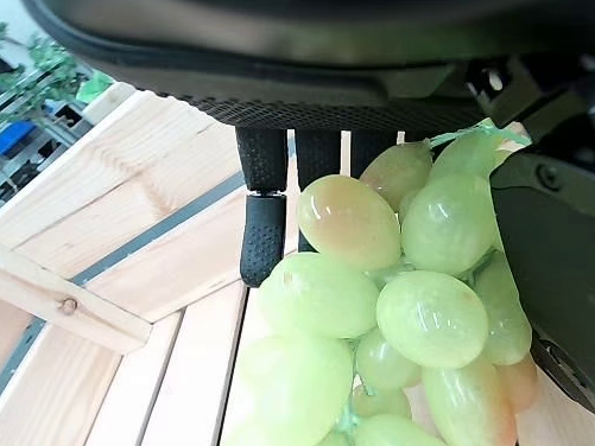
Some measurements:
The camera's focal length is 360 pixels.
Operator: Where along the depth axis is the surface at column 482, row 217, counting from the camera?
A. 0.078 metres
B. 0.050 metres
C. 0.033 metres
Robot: A
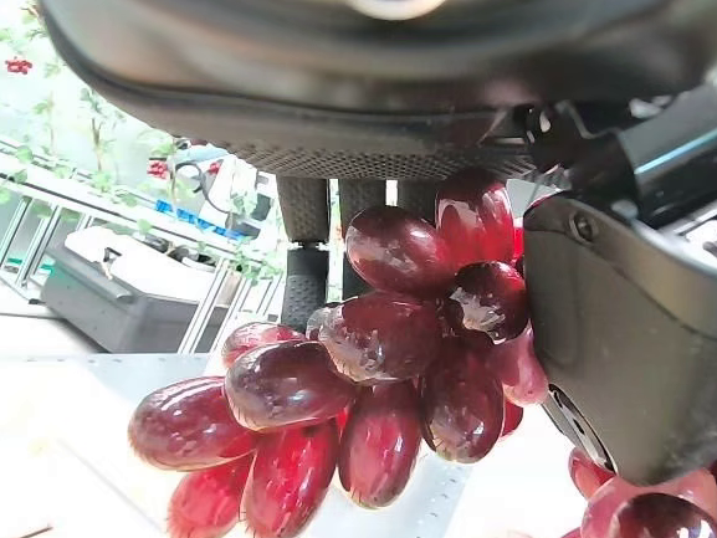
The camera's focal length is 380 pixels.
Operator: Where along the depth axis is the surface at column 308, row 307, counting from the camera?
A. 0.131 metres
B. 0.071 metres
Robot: A
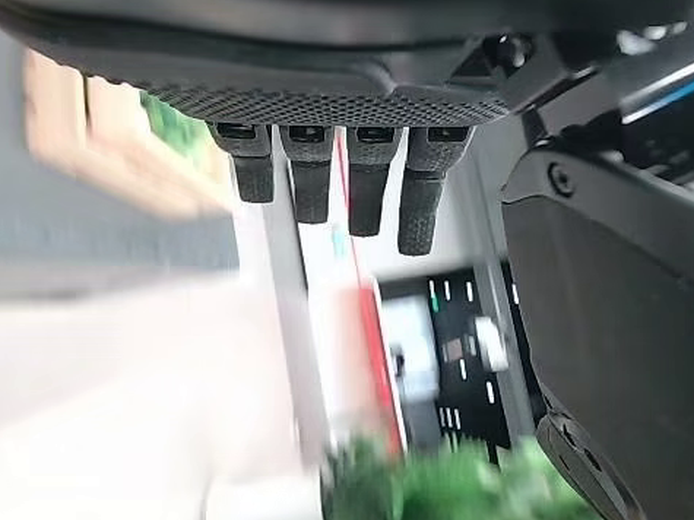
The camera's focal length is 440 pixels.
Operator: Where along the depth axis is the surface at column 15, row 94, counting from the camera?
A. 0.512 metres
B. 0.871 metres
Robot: A
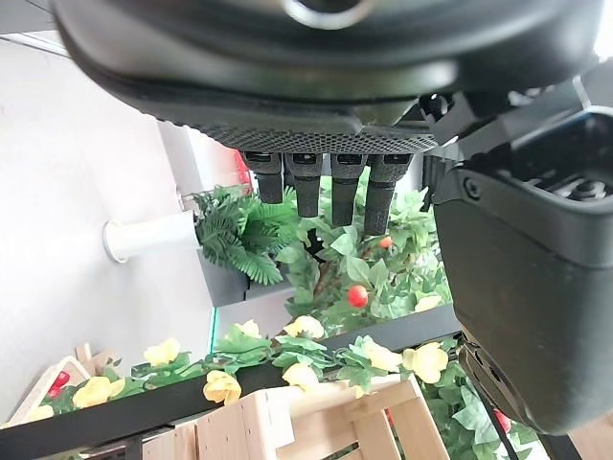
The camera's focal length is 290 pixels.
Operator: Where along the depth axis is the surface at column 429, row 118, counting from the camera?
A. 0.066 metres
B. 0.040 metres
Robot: A
